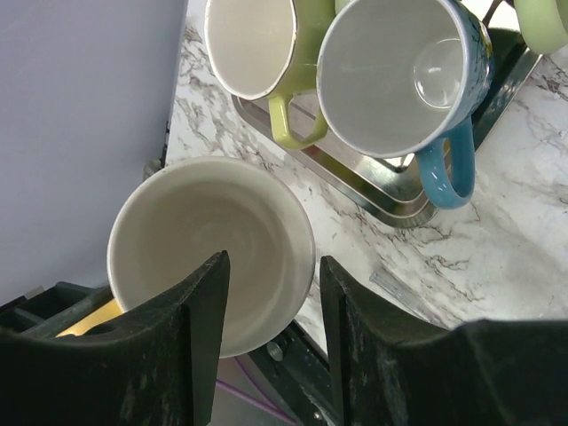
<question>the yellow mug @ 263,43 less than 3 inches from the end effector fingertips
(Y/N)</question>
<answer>N</answer>
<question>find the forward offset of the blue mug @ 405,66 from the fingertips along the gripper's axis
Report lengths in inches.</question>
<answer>6.3</answer>
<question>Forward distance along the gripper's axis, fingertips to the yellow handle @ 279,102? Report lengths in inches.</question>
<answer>4.8</answer>
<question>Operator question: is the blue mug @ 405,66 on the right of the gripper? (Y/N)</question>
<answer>Y</answer>
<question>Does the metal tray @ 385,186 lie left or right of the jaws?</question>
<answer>right</answer>
